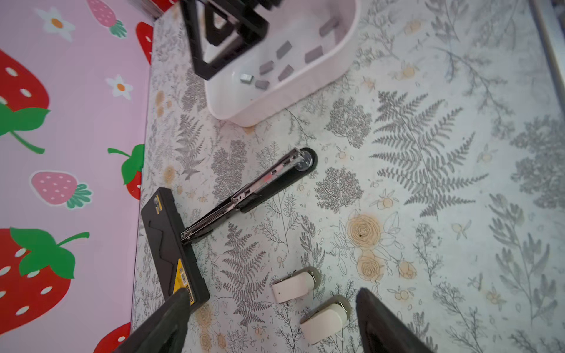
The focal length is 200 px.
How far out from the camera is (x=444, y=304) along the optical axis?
0.672 feet

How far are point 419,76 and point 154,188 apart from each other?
55.4 cm

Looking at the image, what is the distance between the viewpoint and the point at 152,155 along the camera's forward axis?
514mm

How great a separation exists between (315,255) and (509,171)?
0.218 meters

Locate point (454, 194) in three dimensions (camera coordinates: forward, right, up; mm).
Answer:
(212, 194, -10)

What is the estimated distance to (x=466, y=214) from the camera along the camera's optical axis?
0.674 ft

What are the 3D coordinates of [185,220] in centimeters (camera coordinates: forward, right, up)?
(42.0, -18.8, -7.1)

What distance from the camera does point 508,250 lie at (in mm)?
188

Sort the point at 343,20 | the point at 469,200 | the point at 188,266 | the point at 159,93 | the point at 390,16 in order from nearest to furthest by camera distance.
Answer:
the point at 469,200 < the point at 390,16 < the point at 343,20 < the point at 188,266 < the point at 159,93

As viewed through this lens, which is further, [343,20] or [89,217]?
[89,217]

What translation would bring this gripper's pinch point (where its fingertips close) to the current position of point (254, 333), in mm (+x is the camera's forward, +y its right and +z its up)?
(214, -31, -166)

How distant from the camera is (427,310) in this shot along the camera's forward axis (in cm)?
21.1

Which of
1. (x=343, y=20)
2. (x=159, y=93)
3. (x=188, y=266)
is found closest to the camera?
(x=343, y=20)

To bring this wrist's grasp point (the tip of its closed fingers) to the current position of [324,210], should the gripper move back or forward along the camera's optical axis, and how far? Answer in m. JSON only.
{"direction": "forward", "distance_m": 0.184}

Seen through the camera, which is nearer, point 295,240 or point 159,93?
point 295,240

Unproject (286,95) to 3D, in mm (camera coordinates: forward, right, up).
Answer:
(289, 18, 122)

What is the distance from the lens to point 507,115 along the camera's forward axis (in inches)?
7.88

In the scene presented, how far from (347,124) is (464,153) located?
0.425 feet

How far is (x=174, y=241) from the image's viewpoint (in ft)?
1.276

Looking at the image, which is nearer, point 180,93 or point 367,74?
point 367,74

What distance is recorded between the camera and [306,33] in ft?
1.066

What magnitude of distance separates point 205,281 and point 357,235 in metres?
0.284

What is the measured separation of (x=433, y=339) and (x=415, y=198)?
0.137m

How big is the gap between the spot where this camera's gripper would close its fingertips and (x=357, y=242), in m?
0.192

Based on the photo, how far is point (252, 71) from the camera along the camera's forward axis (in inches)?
14.70

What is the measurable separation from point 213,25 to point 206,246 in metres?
0.325

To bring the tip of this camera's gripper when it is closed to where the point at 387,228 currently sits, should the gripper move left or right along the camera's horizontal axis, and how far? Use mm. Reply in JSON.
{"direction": "right", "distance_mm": 138}
